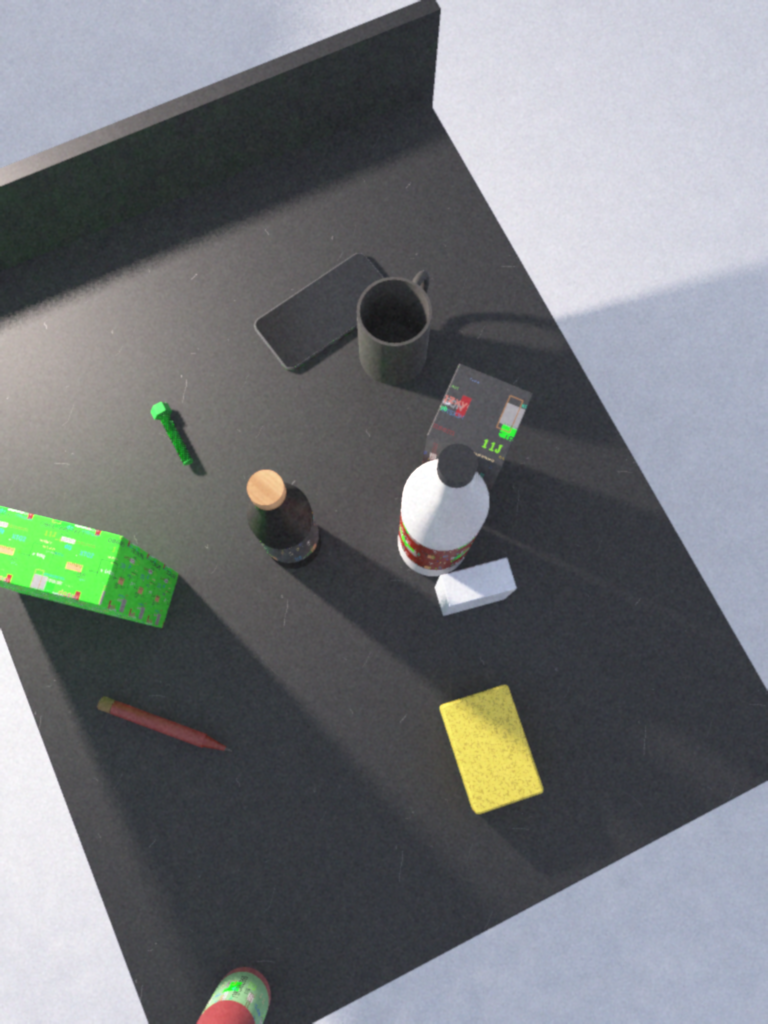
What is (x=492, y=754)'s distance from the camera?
823 millimetres

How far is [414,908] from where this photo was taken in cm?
82.3

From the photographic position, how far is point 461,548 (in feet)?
2.51

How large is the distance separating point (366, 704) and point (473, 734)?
117 millimetres

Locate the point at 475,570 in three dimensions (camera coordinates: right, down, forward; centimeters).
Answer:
(9.0, 5.8, 81.6)

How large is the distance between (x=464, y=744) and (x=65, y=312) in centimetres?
66.4

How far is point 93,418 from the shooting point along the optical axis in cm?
93.9

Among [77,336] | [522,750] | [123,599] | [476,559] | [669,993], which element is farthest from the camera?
[669,993]

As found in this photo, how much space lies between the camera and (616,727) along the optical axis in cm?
86.4

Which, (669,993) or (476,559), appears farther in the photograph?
(669,993)

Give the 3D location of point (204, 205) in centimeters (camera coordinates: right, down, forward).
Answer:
(-21.7, -37.0, 100.2)

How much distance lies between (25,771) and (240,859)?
1031 millimetres

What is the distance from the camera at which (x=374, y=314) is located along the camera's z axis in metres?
0.93

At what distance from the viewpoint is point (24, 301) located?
97.2 centimetres

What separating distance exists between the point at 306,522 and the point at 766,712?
0.52 m

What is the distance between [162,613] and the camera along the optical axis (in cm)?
87.3

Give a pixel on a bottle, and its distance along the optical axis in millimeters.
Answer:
(282, 520), 734 millimeters

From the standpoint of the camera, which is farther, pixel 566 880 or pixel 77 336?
pixel 77 336
